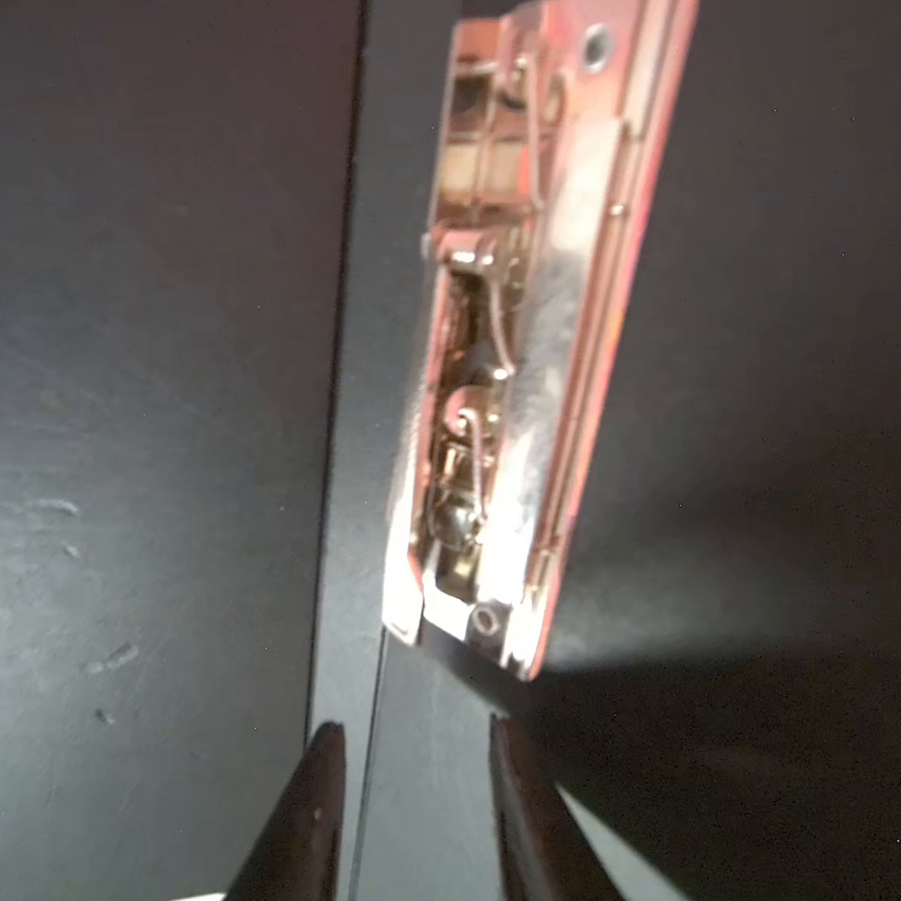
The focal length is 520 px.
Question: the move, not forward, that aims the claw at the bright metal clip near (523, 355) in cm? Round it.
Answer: Shift 2 cm right and 6 cm up.

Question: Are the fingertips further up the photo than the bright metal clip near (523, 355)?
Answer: No.

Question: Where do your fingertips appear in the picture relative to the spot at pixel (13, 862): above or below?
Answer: The fingertips appear above the spot at pixel (13, 862) in the picture.

